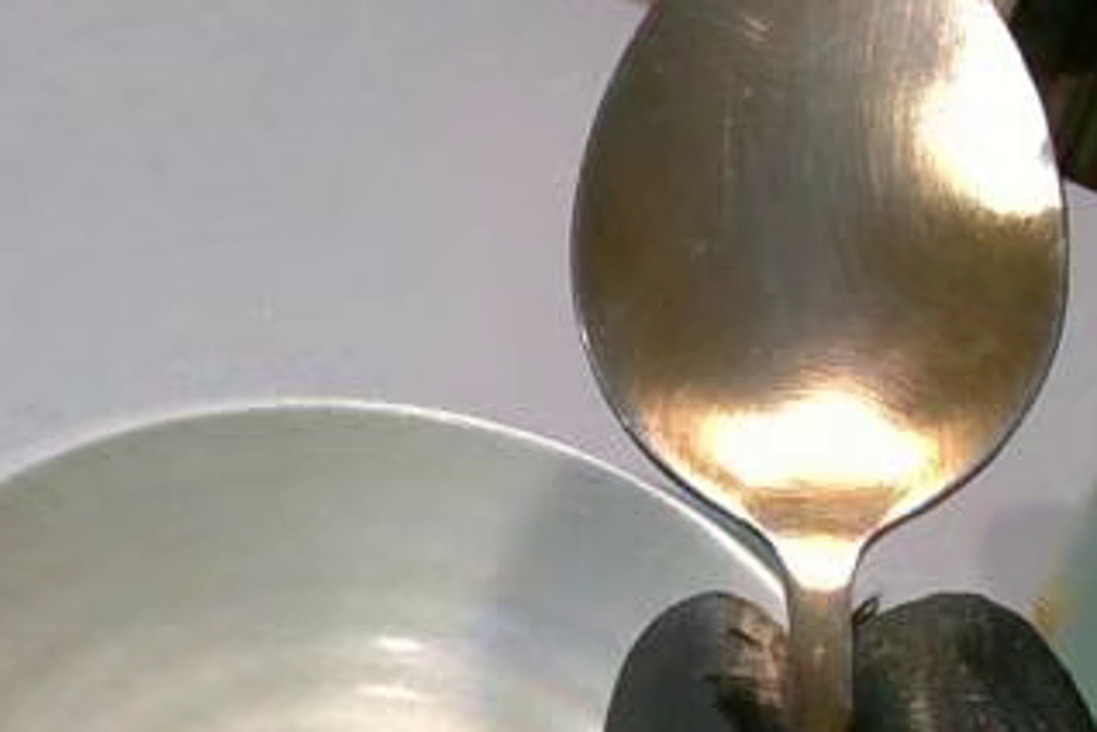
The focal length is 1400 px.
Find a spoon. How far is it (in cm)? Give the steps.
Pixel: (822, 239)
Opposite edges: (574, 253), (1006, 437)
Span in the image = sqrt((1006 - 574)^2 + (437 - 253)^2) = 470 px
Actual span: about 3.8 cm
Depth = focal length * actual span / span in the image = 1400 * 3.8 / 470 = 11.3 cm
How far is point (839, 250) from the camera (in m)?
0.115
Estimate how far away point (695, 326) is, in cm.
11.5
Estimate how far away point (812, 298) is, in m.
0.115
